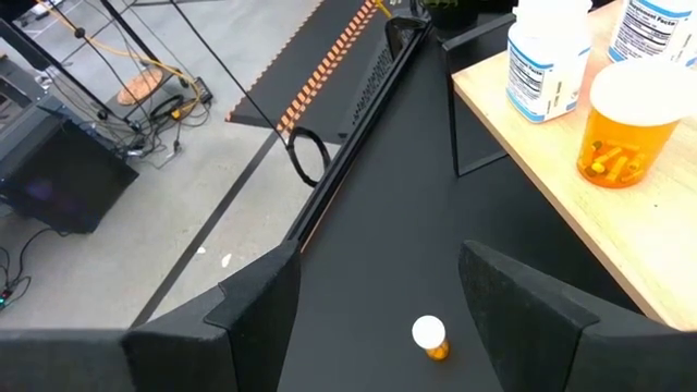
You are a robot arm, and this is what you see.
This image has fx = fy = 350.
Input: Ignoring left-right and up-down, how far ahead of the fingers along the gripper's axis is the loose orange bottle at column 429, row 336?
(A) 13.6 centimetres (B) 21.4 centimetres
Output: A
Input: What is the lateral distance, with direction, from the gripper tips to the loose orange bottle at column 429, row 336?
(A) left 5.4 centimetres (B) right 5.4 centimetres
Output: B
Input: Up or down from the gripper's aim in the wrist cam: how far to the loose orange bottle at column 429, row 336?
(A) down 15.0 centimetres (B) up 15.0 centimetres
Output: A
